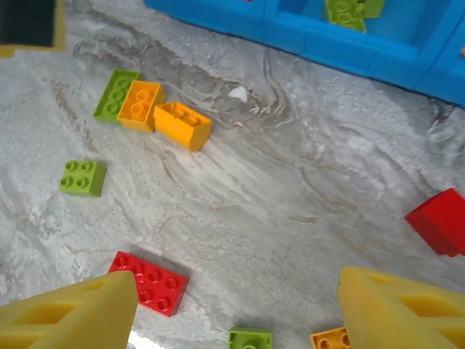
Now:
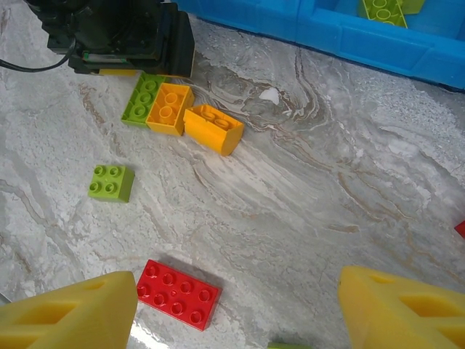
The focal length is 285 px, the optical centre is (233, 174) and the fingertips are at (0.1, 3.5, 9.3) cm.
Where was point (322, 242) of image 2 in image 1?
[285, 232]
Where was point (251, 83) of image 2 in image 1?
[221, 82]
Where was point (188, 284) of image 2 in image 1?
[156, 273]
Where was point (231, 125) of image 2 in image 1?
[200, 122]
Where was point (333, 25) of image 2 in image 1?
[295, 28]
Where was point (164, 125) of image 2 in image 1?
[135, 121]
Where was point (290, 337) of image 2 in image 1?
[253, 321]
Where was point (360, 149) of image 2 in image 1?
[321, 145]
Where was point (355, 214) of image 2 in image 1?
[315, 206]
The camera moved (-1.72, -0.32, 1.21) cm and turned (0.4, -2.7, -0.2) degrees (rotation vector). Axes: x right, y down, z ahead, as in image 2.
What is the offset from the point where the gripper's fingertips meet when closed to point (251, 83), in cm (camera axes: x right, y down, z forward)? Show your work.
In image 1: (221, 82)
Lens distortion: small
Corrected for the turn = (221, 82) rotated by (-0.4, 2.7, 0.2) degrees = (235, 84)
Parallax in x = 235 - 251 = -16 px
Pixels from centre = 235 - 233 = 2 px
Depth = (focal length · move right - pixels from centre · move ahead) / parallax = (285 · (-1.72) - 2 · 1.21) / (-16) = (-490.2 - 2.42) / (-16) = -492.62 / (-16) = 30.8 cm
Right of the camera = (x - centre x) · depth / focal length = (251 - 233) · 30.8 / 285 = 1.9 cm
Down from the camera = (y - centre y) · depth / focal length = (83 - 174) · 30.8 / 285 = -9.8 cm
From the fingertips = (right, down, depth) - fingertips = (1.9, -9.8, 30.8) - (0.1, 3.5, 9.3) = (1.8, -13.3, 21.5) cm
If I closed now, would that point be between the fingertips? no
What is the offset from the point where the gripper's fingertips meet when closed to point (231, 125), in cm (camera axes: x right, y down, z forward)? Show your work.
In image 1: (200, 122)
Lens distortion: small
Corrected for the turn = (200, 122) rotated by (-0.4, 2.7, 0.2) degrees = (214, 124)
Parallax in x = 214 - 231 = -17 px
Pixels from centre = 214 - 233 = -19 px
Depth = (focal length · move right - pixels from centre · move ahead) / parallax = (285 · (-1.72) - (-19) · 1.21) / (-17) = (-490.2 - (-22.99)) / (-17) = -467.21 / (-17) = 27.5 cm
Right of the camera = (x - centre x) · depth / focal length = (231 - 233) · 27.5 / 285 = -0.2 cm
Down from the camera = (y - centre y) · depth / focal length = (125 - 174) · 27.5 / 285 = -4.7 cm
From the fingertips = (right, down, depth) - fingertips = (-0.2, -4.7, 27.5) - (0.1, 3.5, 9.3) = (-0.3, -8.2, 18.2) cm
If I closed now, would that point be between the fingertips? no
